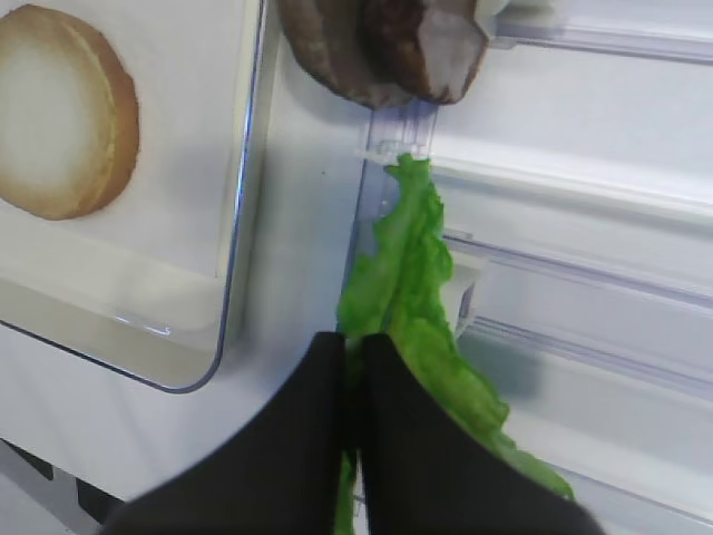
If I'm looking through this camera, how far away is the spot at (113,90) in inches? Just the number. 9.4
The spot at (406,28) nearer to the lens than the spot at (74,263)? yes
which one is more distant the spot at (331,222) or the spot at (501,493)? spot at (331,222)
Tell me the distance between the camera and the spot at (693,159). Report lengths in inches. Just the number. 7.0
